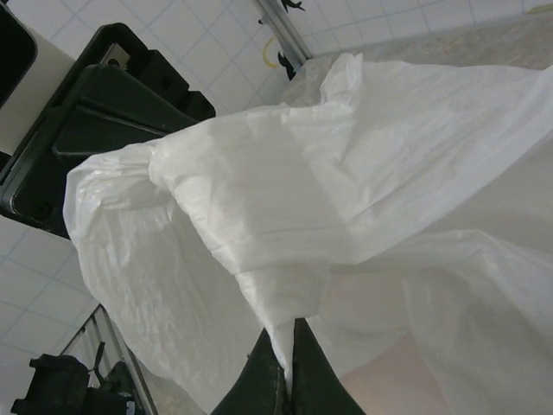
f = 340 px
Q: is the camera less than 8 cm away from pixel (61, 233)
A: No
Q: Which is closest to the camera between pixel (117, 59) and pixel (7, 326)?
A: Pixel (117, 59)
Q: What's the distance from my viewpoint to pixel (100, 256), in cm?
A: 11.3 cm
Q: Tell me whether pixel (2, 255) is closer to the camera than pixel (248, 79).
A: Yes
Q: distance camera pixel (236, 24)
Answer in cm.
A: 75.8 cm
Q: distance pixel (100, 256) and pixel (61, 233)
Answer in cm.
A: 4.6 cm
